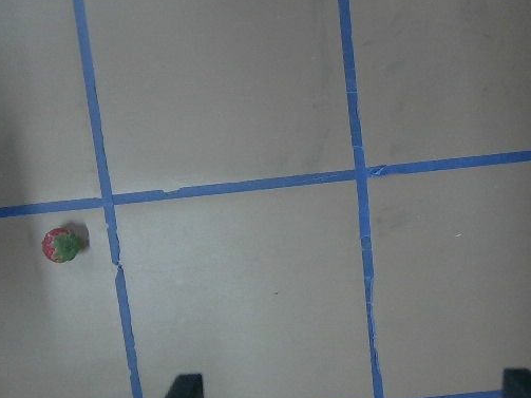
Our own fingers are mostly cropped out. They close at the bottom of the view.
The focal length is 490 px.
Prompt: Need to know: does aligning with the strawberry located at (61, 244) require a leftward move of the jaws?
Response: yes

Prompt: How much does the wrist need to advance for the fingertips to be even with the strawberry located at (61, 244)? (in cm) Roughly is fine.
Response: 29 centimeters

